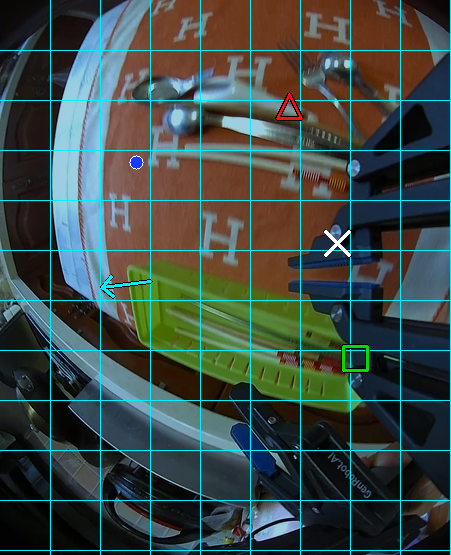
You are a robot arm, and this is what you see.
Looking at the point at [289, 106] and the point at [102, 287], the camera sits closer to the point at [289, 106].
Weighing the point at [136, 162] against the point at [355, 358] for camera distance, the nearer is the point at [355, 358].
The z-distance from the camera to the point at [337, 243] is 77mm.
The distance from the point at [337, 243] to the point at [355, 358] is 47mm.
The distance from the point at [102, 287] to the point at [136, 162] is 225mm.
